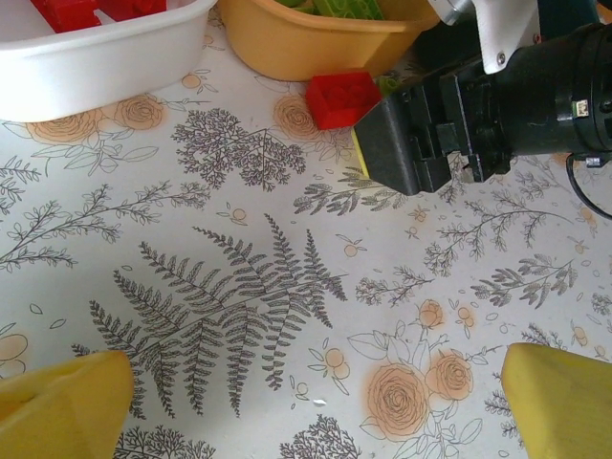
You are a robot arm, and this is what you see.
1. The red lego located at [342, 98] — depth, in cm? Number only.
25.8
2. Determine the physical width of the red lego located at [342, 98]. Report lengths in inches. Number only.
1.5
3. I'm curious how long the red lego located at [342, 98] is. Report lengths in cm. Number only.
5.3
